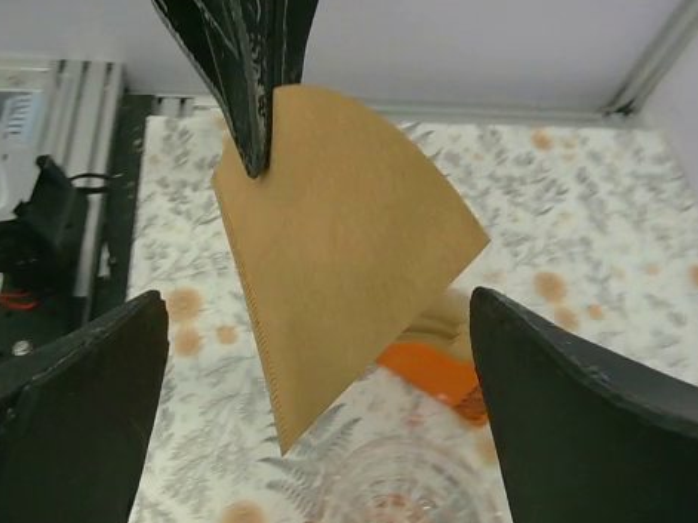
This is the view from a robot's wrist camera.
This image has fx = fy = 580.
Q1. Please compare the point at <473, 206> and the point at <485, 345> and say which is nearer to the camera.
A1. The point at <473, 206> and the point at <485, 345> differ in depth, and the closer of them is the point at <485, 345>.

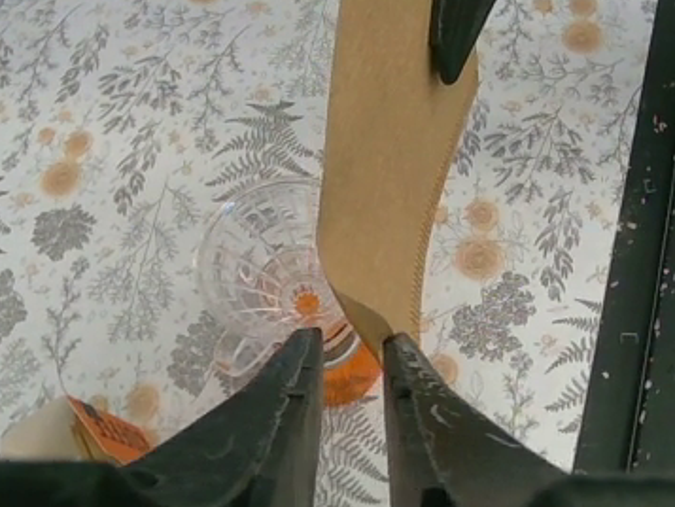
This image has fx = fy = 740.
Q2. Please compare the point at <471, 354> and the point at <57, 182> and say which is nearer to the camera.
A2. The point at <471, 354> and the point at <57, 182> differ in depth, and the closer of them is the point at <471, 354>.

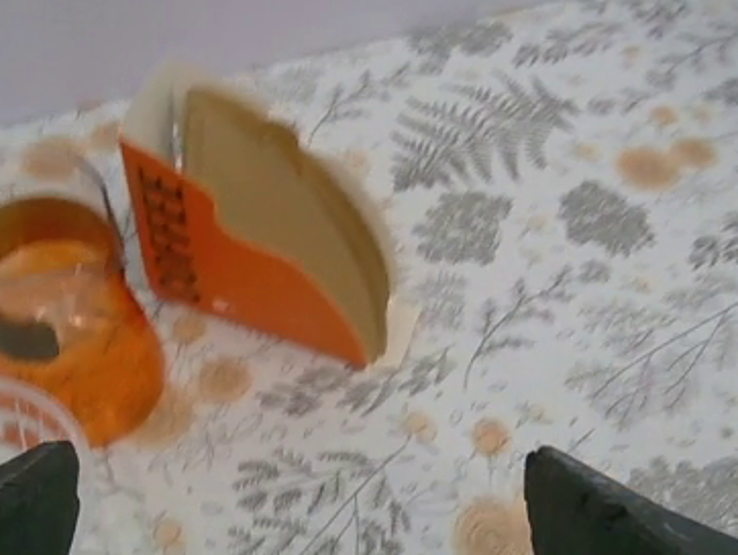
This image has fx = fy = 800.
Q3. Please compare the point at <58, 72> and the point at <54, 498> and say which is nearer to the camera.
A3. The point at <58, 72> and the point at <54, 498> differ in depth, and the closer of them is the point at <54, 498>.

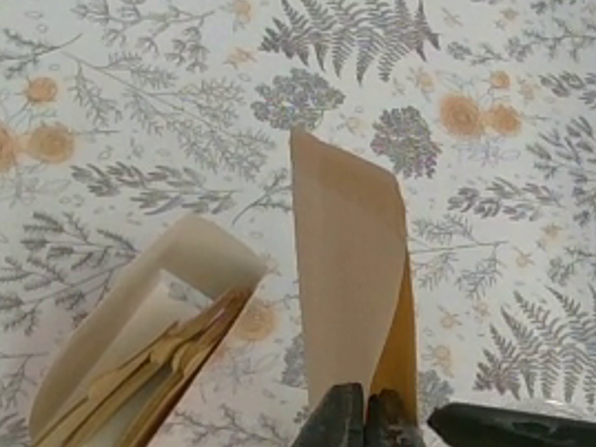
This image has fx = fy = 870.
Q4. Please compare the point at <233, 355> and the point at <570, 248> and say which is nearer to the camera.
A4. The point at <233, 355> and the point at <570, 248> differ in depth, and the closer of them is the point at <233, 355>.

